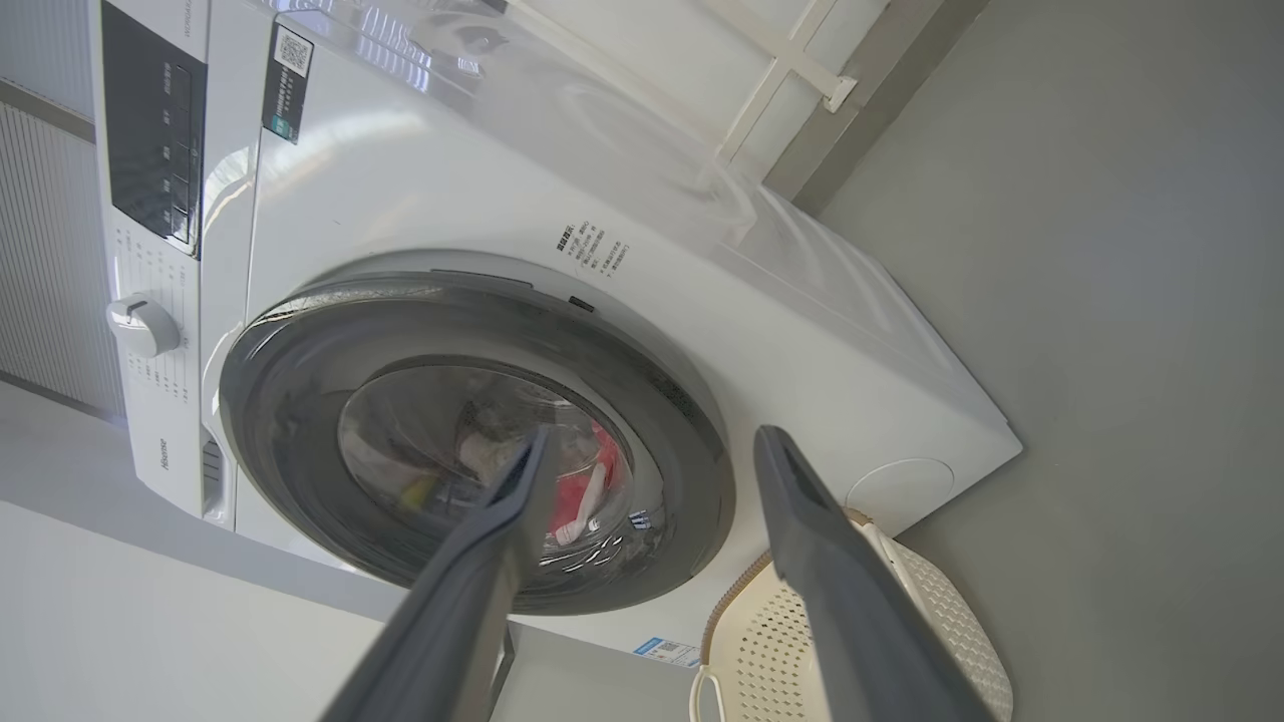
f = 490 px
The knob measures 45 mm across.
The image puts the knob at a depth of 380 mm.
The estimated distance from the door to the knob is 138 mm.
